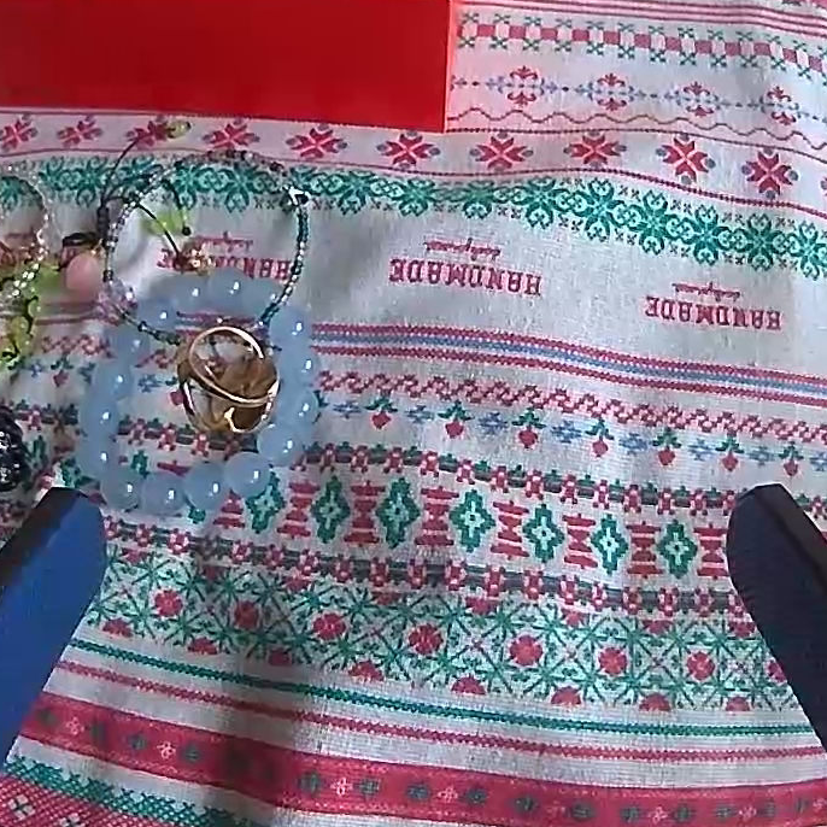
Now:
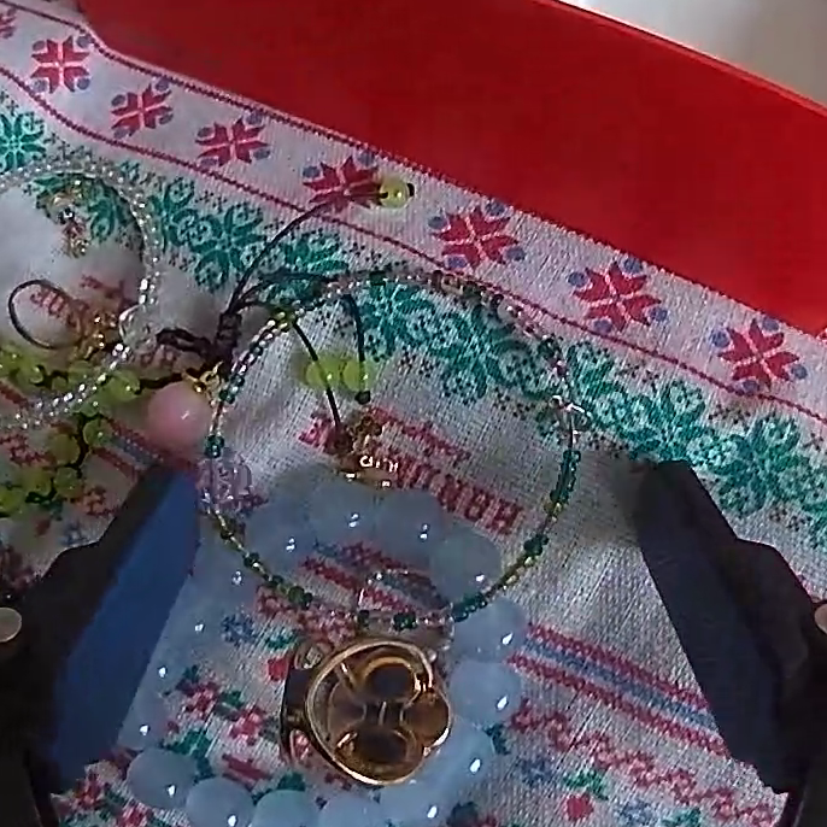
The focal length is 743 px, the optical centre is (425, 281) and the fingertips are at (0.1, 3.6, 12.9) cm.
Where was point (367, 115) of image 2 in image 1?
[152, 91]
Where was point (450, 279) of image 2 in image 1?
[218, 157]
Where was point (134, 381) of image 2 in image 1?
[54, 265]
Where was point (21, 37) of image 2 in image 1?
out of view
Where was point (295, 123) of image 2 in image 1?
[113, 112]
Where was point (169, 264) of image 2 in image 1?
[59, 202]
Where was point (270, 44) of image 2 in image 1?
[92, 62]
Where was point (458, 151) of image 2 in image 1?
[209, 94]
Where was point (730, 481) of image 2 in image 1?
[403, 202]
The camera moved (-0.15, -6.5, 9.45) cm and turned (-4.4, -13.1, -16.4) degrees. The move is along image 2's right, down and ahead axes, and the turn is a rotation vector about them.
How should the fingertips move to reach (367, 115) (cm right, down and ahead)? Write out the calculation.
Same point in image 1: (152, 91)
Lens distortion: too large to triangulate
Depth ≈ 14.2 cm
Right of the camera = (x − centre x) × depth / focal length = (367 − 425) × 14.2 / 743 = -1.1 cm
Down from the camera = (y − centre y) × depth / focal length = (115 − 281) × 14.2 / 743 = -3.2 cm
From the fingertips = (right, down, depth) − fingertips = (-1.1, -3.2, 14.2) − (0.1, 3.6, 12.9) = (-1.2, -6.8, 1.3) cm
Between the fingers? no
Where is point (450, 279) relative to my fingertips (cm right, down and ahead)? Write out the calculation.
Same point in image 1: (218, 157)
Lens distortion: small
With the camera's turn undone = (218, 157) rotated by (4.4, 13.1, 16.4) degrees = (439, 74)
Disparity in y = 74 − 279 = -205 px
Pixels from centre = 74 − 281 = -207 px
Depth = (focal length × move down − pixels from centre × move ahead) / disparity = (743 × (-6.5) − (-207) × 9.45) / (-205) = (-4829.5 − (-1956.15)) / (-205) = -2873.35 / (-205) = 14.0 cm
Right of the camera = (x − centre x) × depth / focal length = (450 − 425) × 14.0 / 743 = 0.5 cm
Down from the camera = (y − centre y) × depth / focal length = (279 − 281) × 14.0 / 743 = 0.0 cm
From the fingertips = (right, down, depth) − fingertips = (0.5, 0.0, 14.0) − (0.1, 3.6, 12.9) = (0.4, -3.6, 1.1) cm
Between the fingers? no
